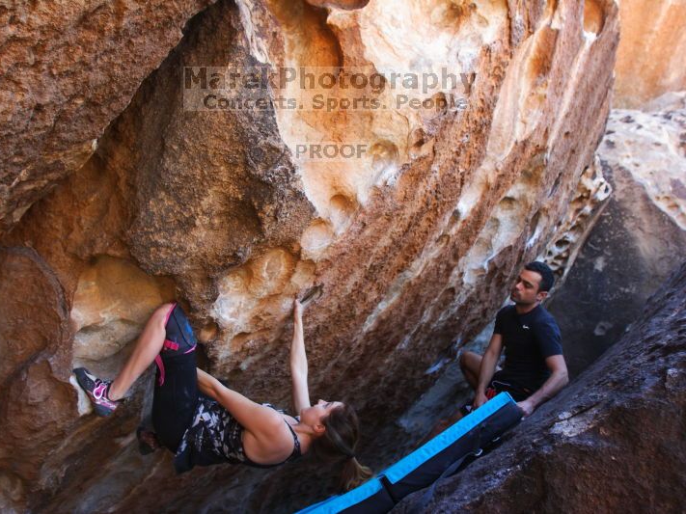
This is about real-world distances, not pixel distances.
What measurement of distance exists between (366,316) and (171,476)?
1.11 metres

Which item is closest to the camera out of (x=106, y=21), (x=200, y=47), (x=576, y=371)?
(x=106, y=21)

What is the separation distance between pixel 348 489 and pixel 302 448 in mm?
227

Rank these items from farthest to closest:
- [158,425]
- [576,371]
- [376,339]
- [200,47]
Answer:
[576,371] → [376,339] → [158,425] → [200,47]

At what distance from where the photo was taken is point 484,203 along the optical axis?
10.1 ft

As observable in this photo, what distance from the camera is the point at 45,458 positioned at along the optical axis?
2241mm

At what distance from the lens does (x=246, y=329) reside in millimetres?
2482

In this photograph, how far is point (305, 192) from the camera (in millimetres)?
2256

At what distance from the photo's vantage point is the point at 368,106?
2.33 meters

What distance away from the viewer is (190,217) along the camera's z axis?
2.11m

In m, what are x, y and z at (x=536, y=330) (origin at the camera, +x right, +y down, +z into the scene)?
(0.89, 0.34, 3.03)

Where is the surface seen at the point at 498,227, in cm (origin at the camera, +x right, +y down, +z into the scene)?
(82, -16, 348)

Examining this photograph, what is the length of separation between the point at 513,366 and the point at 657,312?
815 millimetres

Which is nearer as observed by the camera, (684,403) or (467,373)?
(684,403)

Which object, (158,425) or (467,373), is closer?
(158,425)

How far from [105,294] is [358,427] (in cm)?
103

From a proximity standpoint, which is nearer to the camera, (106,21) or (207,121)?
(106,21)

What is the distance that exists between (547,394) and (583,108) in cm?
170

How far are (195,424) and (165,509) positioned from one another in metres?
0.97

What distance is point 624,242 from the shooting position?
15.2 ft

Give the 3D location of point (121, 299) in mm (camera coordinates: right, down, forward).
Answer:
(-770, 147, 2260)

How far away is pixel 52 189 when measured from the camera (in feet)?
6.65

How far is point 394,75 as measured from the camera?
233 cm
